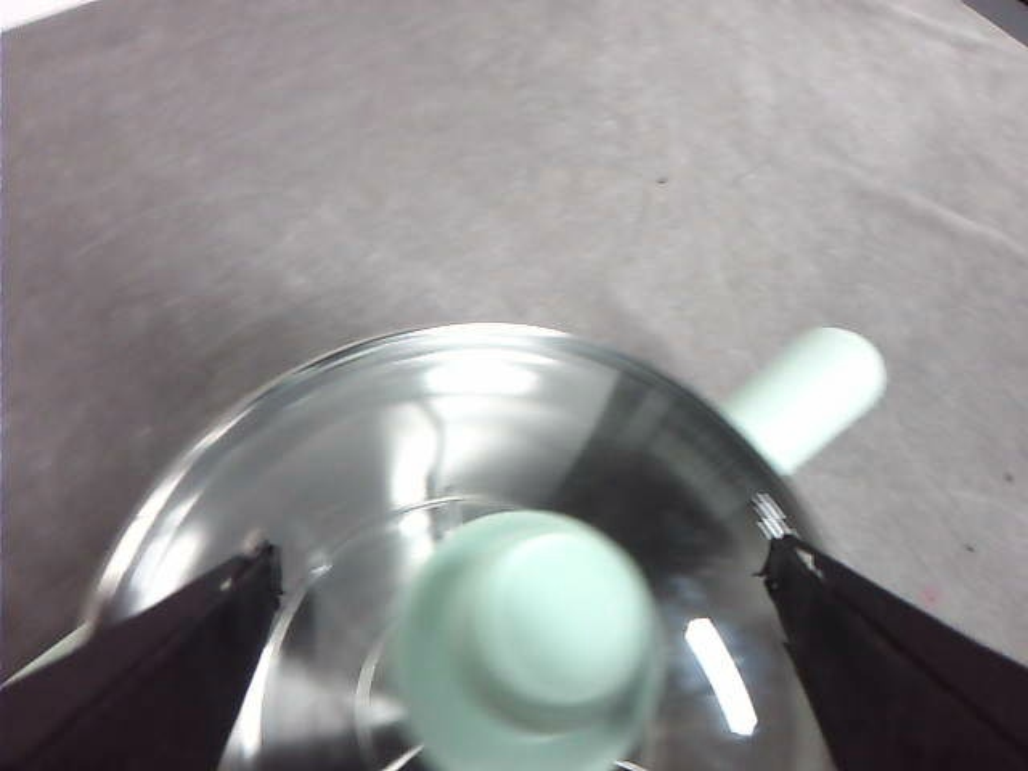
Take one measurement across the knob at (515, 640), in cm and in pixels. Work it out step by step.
True size ~ 4.7 cm
Opposite edges: (389, 640), (657, 640)
Apparent size = 657 - 389 = 268 px
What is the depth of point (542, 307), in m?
0.367
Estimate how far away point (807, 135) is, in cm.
47.1
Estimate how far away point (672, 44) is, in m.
0.490
